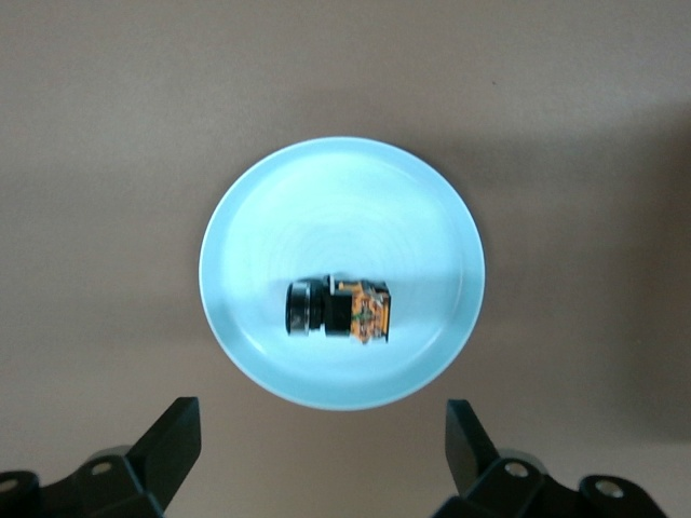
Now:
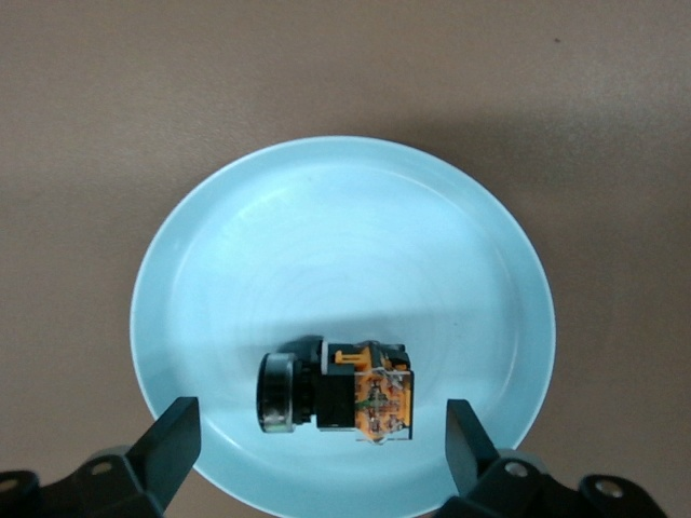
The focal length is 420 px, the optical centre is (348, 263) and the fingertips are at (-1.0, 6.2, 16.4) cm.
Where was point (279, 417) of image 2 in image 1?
[300, 323]
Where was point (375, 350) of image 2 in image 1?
[365, 284]
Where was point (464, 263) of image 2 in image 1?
[429, 229]
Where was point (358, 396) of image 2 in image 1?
[354, 310]
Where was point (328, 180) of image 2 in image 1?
[339, 167]
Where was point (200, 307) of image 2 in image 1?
[244, 250]
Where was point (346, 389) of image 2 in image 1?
[346, 305]
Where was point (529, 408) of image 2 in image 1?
[466, 329]
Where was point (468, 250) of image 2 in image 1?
[432, 220]
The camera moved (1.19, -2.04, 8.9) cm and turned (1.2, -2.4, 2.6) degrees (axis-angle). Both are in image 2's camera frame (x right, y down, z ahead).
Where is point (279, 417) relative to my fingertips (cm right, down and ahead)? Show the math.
In image 1: (300, 323)
Lens distortion: small
Without the rotation = (300, 323) rotated by (-1.2, 2.4, -2.6) degrees = (321, 333)
Shift in y = 333 - 417 = -84 px
Pixels from centre = 333 - 263 = 70 px
Depth = (focal length * move down - pixels from centre * move ahead) / shift = (420 * (-2.04) - 70 * 8.9) / (-84) = (-856.8 - 623) / (-84) = -1479.8 / (-84) = 17.6 cm
Right of the camera = (x - centre x) * depth / focal length = (279 - 348) * 17.6 / 420 = -2.9 cm
Down from the camera = (y - centre y) * depth / focal length = (417 - 263) * 17.6 / 420 = 6.5 cm
From the fingertips = (right, down, depth) - fingertips = (-2.9, 6.5, 17.6) - (-1.0, 6.2, 16.4) = (-1.9, 0.3, 1.2) cm
Between the fingers? maybe
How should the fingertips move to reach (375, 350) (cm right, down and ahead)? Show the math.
In image 1: (365, 284)
Lens distortion: small
Without the rotation = (365, 284) rotated by (-1.2, 2.4, -2.6) degrees = (384, 292)
Shift in y = 292 - 350 = -58 px
Pixels from centre = 292 - 263 = 29 px
Depth = (focal length * move down - pixels from centre * move ahead) / shift = (420 * (-2.04) - 29 * 8.9) / (-58) = (-856.8 - 258.1) / (-58) = -1114.9 / (-58) = 19.2 cm
Right of the camera = (x - centre x) * depth / focal length = (375 - 348) * 19.2 / 420 = 1.2 cm
Down from the camera = (y - centre y) * depth / focal length = (350 - 263) * 19.2 / 420 = 4.0 cm
From the fingertips = (right, down, depth) - fingertips = (1.2, 4.0, 19.2) - (-1.0, 6.2, 16.4) = (2.2, -2.2, 2.8) cm
Between the fingers? no
